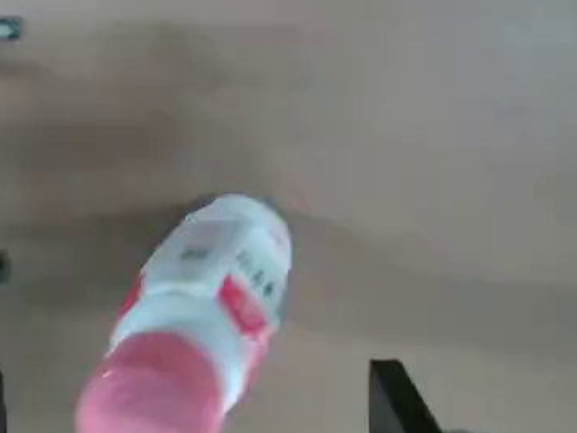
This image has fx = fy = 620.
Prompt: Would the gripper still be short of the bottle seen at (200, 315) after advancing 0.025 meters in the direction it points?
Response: Yes.

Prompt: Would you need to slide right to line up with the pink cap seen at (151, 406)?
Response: No.

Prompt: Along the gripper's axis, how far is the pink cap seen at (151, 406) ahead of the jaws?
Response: Around 0.4 inches.

